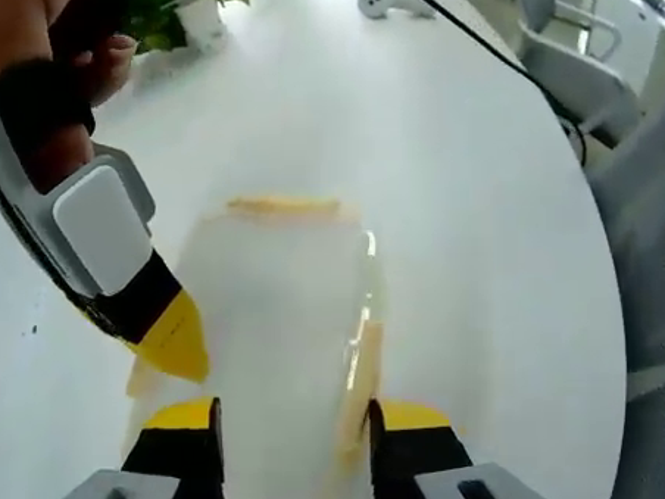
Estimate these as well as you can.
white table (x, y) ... column 431, row 137
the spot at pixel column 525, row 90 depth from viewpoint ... 0.287 m
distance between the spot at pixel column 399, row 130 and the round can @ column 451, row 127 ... Round can not found
